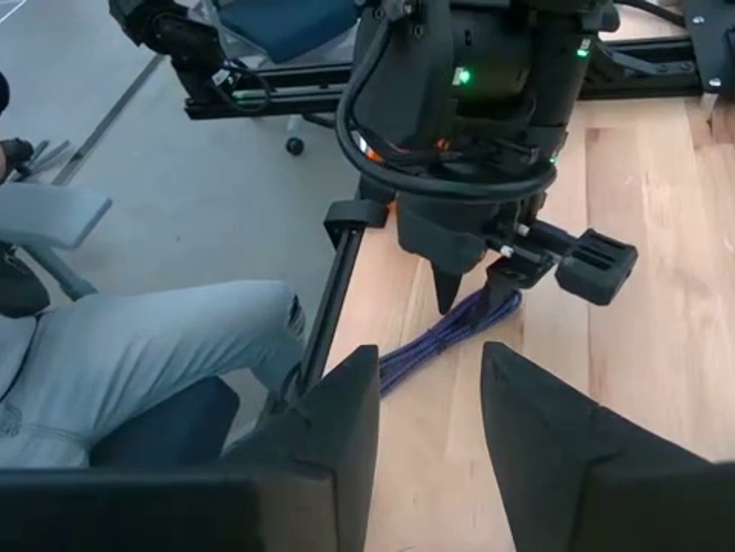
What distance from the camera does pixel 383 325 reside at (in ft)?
1.33

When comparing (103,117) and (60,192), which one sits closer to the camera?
(60,192)

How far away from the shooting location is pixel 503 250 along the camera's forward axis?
294 mm

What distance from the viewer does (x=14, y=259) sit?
30.37 inches

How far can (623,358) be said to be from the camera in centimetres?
34.2

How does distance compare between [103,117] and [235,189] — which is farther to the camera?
[103,117]

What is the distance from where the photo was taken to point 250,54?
1844 millimetres

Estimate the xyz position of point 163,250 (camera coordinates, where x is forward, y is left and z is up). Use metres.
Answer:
(1.792, 0.726, 0.090)

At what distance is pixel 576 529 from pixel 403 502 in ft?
0.93

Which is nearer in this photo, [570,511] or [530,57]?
[570,511]

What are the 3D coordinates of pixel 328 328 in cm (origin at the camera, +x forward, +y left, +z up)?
(41.5, 3.2, -4.4)

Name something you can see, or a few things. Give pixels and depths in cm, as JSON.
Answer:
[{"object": "seated person", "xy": [69, 368], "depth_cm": 69.9}]

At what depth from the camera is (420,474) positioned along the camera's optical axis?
33.1 centimetres

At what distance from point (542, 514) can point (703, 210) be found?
1.368 feet

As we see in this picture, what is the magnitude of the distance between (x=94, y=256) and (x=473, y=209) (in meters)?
1.93

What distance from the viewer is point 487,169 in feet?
0.78

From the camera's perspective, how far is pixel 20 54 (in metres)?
3.17

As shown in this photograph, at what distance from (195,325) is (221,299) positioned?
2.36 inches
